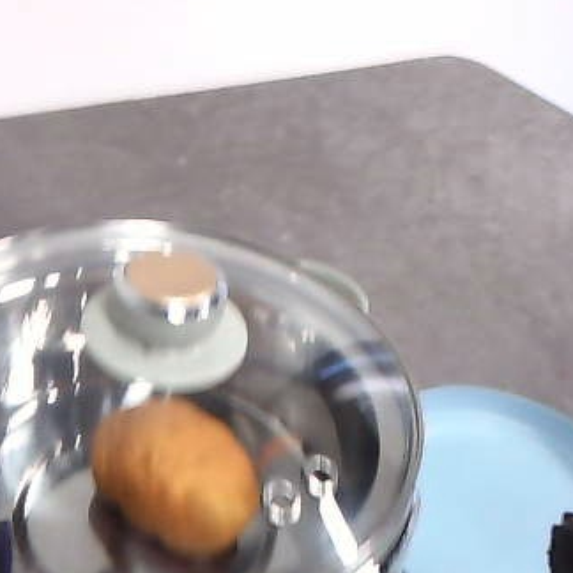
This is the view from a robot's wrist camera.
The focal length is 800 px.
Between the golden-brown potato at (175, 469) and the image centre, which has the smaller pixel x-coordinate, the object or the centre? the object
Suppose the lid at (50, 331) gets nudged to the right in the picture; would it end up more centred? yes
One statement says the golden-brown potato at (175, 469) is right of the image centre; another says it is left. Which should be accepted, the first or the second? the second
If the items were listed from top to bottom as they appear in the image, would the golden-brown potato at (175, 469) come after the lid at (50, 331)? yes
